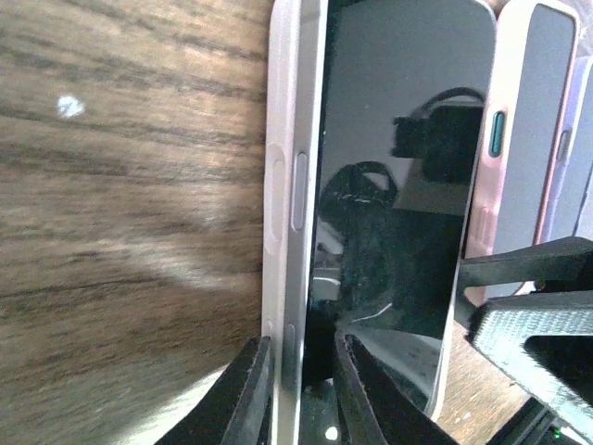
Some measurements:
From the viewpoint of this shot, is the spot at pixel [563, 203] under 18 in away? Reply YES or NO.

YES.

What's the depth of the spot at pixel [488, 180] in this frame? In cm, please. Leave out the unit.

16.0

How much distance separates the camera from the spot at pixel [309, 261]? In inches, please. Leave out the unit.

3.3

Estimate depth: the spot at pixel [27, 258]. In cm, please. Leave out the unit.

6.3

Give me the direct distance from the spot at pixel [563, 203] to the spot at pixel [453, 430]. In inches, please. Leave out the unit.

6.5

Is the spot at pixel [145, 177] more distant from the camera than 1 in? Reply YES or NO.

YES.

